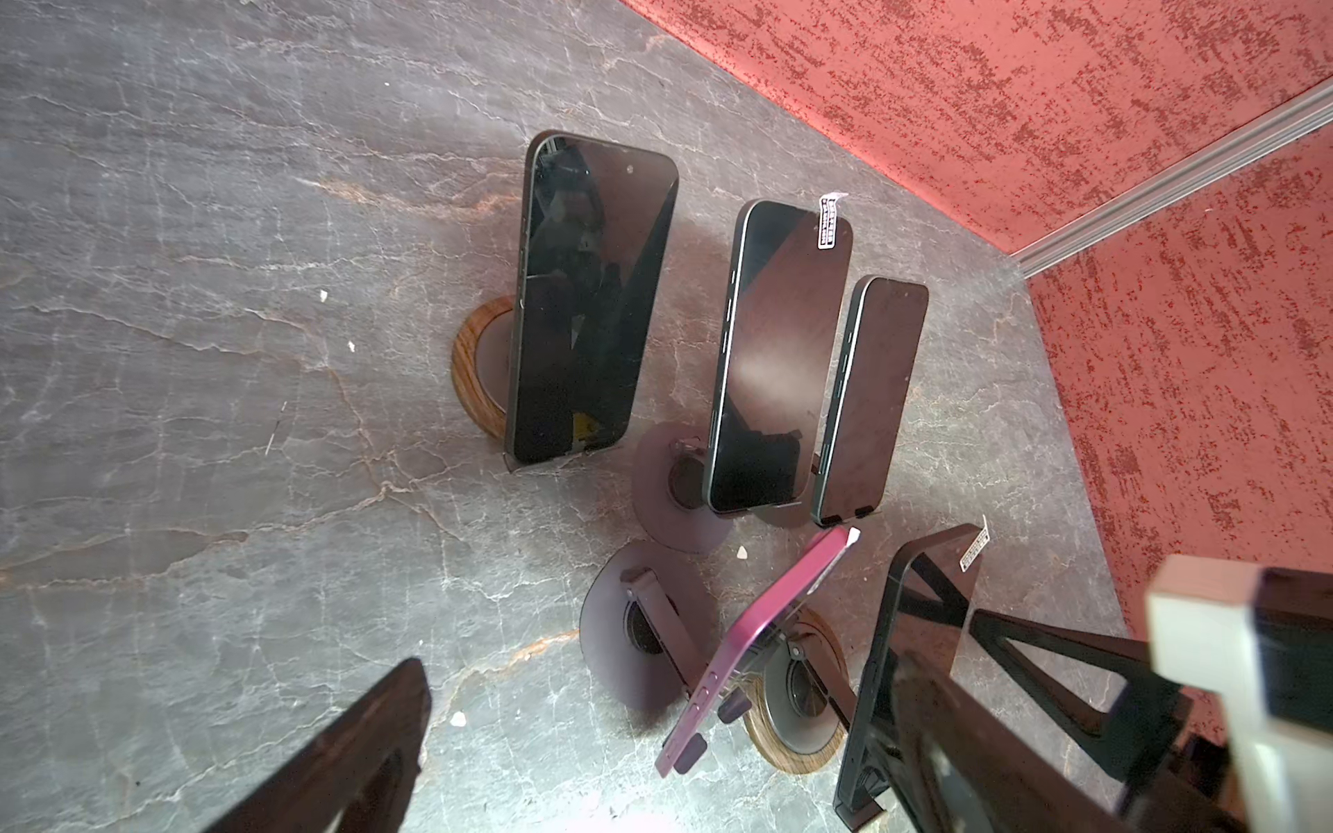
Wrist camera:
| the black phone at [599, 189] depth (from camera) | 19.6 cm |
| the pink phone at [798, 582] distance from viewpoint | 16.0 cm |
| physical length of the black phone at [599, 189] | 14.4 cm |
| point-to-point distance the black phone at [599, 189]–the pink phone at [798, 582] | 16.3 cm |
